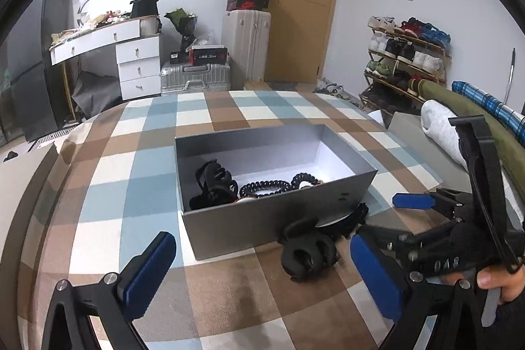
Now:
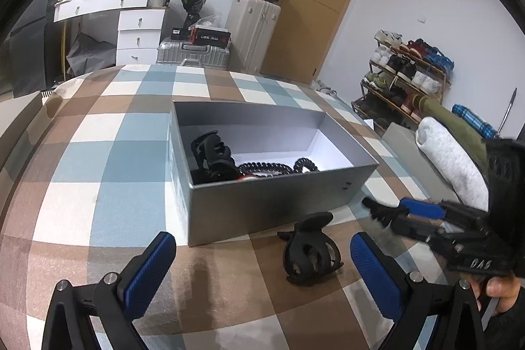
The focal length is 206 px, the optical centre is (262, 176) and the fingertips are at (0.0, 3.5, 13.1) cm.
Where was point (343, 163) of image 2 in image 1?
[345, 172]
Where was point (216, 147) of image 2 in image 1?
[217, 174]
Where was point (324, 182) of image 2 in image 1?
[321, 195]
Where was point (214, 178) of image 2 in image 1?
[213, 202]
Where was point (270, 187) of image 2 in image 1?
[266, 205]
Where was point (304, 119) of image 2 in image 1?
[304, 134]
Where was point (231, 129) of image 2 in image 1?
[233, 154]
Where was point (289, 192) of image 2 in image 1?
[286, 207]
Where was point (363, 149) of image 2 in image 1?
[361, 157]
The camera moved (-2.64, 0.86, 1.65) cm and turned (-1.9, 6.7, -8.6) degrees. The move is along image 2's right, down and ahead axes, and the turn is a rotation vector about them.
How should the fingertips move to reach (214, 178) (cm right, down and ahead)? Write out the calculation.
In image 1: (213, 202)
Lens distortion: small
With the camera's turn undone = (213, 202) rotated by (1.9, -6.7, 8.6) degrees = (184, 186)
Parallax in x = 184 - 214 = -30 px
Pixels from centre = 184 - 262 = -78 px
Depth = (focal length * move right - pixels from centre * move ahead) / parallax = (206 * (-2.64) - (-78) * 1.65) / (-30) = (-543.84 - (-128.7)) / (-30) = -415.14 / (-30) = 13.8 cm
Right of the camera = (x - centre x) * depth / focal length = (214 - 262) * 13.8 / 206 = -3.2 cm
Down from the camera = (y - centre y) * depth / focal length = (178 - 176) * 13.8 / 206 = 0.1 cm
From the fingertips = (right, down, depth) - fingertips = (-3.2, 0.1, 13.8) - (0.0, 3.5, 13.1) = (-3.2, -3.4, 0.7) cm
Is that point where the fingertips would close? no
